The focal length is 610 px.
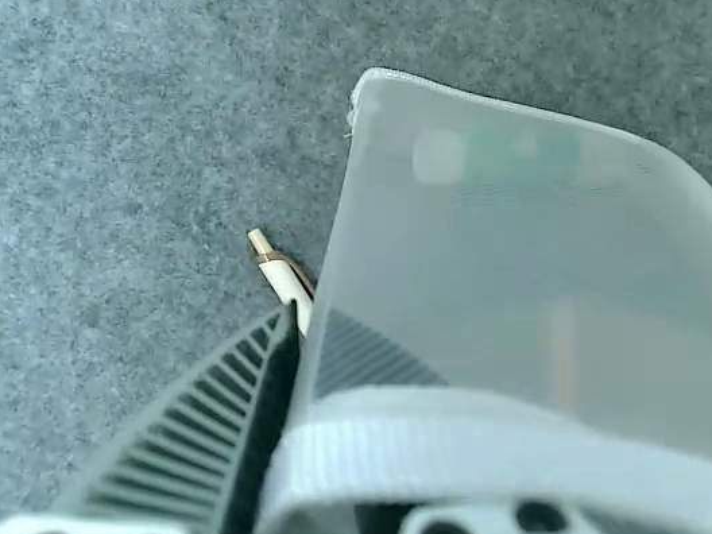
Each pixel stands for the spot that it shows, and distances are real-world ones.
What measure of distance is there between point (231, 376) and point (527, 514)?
0.04m

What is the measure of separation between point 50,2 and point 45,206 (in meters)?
0.08

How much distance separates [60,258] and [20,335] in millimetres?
34

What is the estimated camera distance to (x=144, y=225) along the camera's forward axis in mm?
244

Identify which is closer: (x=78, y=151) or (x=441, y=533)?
(x=441, y=533)

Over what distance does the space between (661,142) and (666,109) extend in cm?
1.4

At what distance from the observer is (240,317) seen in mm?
249

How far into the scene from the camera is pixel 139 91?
0.24 metres

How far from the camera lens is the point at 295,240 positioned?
0.819 ft

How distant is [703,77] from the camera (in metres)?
0.26

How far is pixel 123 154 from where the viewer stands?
0.794ft

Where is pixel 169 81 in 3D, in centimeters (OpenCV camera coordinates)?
(-7.4, -7.4, 24.2)

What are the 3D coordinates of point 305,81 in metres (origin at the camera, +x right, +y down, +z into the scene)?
(-0.021, -0.075, 0.246)

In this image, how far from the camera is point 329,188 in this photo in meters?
0.25

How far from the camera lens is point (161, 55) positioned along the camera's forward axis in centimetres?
24.1

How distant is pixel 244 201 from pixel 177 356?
0.07 m

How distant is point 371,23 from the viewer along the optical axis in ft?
0.81

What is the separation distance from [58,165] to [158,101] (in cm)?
4.6

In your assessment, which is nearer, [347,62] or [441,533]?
[441,533]

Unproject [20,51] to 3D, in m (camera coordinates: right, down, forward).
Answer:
(-0.130, -0.083, 0.236)

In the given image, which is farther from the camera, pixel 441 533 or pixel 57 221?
pixel 57 221
